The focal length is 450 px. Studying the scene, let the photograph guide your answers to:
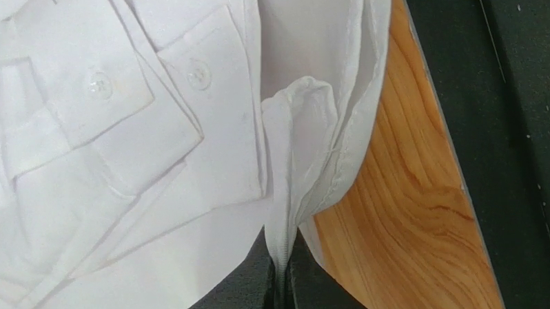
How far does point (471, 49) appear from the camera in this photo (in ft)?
0.530

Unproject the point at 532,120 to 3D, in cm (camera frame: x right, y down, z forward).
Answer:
(9.2, -1.2, 15.9)

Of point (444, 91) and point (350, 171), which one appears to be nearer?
point (444, 91)

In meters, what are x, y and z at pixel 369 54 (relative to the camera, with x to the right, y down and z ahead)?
(0.037, -0.038, 0.175)

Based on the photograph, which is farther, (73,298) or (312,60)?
(73,298)

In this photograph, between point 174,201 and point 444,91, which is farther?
point 174,201

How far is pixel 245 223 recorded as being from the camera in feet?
0.724

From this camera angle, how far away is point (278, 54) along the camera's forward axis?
191 mm

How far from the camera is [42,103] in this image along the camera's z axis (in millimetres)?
237

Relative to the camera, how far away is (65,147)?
23.9cm

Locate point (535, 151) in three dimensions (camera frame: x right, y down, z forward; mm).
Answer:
(95, -1, 161)

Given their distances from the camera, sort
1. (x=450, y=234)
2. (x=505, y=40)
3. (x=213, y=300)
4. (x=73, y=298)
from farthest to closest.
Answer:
(x=73, y=298)
(x=450, y=234)
(x=505, y=40)
(x=213, y=300)

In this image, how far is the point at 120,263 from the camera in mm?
253

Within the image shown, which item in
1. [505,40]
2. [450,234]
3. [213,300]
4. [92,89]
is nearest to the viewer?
[213,300]

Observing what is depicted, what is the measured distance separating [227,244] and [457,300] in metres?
0.112

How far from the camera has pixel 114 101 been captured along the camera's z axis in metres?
0.220

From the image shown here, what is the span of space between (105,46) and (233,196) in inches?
3.65

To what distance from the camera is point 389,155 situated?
0.182 metres

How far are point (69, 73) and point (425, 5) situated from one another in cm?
16.8

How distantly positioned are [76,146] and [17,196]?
0.059 m

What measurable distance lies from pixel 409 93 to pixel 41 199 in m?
0.207

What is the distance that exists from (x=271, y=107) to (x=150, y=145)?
0.066m

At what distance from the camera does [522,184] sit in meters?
0.167
